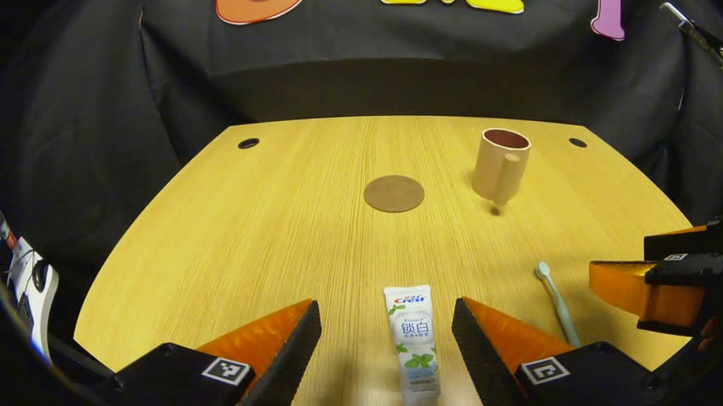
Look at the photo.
i need the depth for the surface at 249,141
I need it in cm. Number only.
52.7
For this image, is the camera closer to the surface at 211,319 or not, when compared with the surface at 364,158? Return a boolean.
True
Give an estimate of the distance between the surface at 211,319 and the surface at 395,228. I need it in cm. Number only.
24.1
Please tell me whether the surface at 198,245 or the surface at 562,124 is farther from the camera.
surface at 562,124
